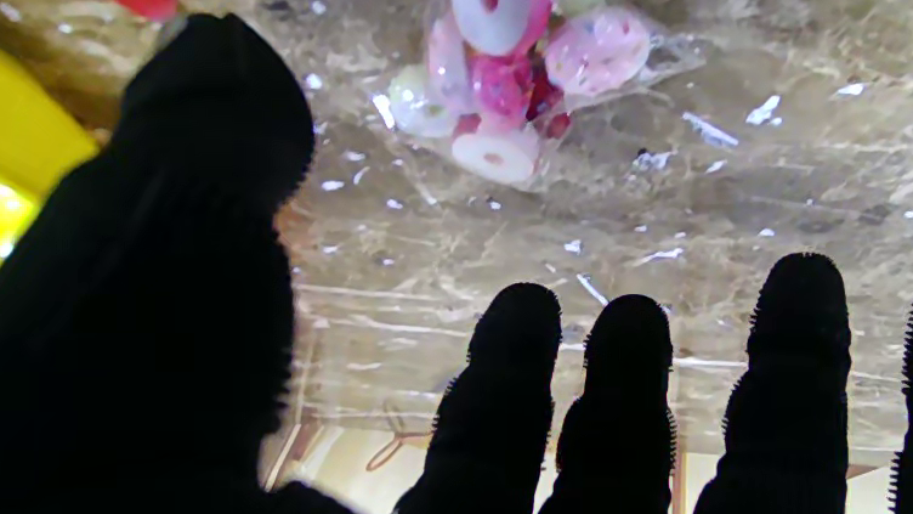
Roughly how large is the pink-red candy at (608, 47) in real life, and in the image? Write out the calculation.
Real span: about 2.5 cm
Opposite edges: (547, 72), (650, 31)
Span in pixels = sqrt((650 - 547)^2 + (72 - 31)^2) = 111 px
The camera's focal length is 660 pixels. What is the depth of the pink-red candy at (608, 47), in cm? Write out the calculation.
Depth = focal length * real span / span in pixels = 660 * 2.5 / 111 = 14.9 cm
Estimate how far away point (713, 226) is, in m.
0.213
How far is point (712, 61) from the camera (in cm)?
14.9
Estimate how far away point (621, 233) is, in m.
0.223
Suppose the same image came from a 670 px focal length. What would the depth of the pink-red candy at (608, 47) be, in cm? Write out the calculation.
Depth = focal length * real span / span in pixels = 670 * 2.5 / 111 = 15.1 cm
